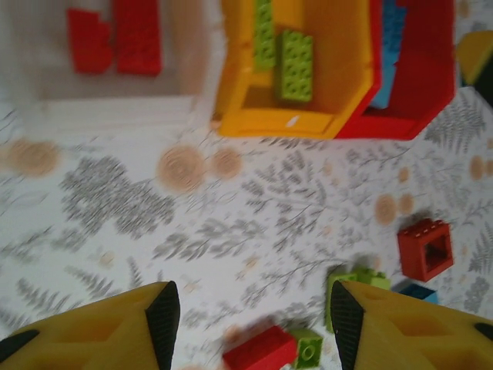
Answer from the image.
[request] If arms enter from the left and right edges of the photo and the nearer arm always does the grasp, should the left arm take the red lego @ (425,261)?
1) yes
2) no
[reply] 2)
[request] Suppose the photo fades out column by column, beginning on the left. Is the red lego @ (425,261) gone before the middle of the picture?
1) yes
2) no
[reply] 2)
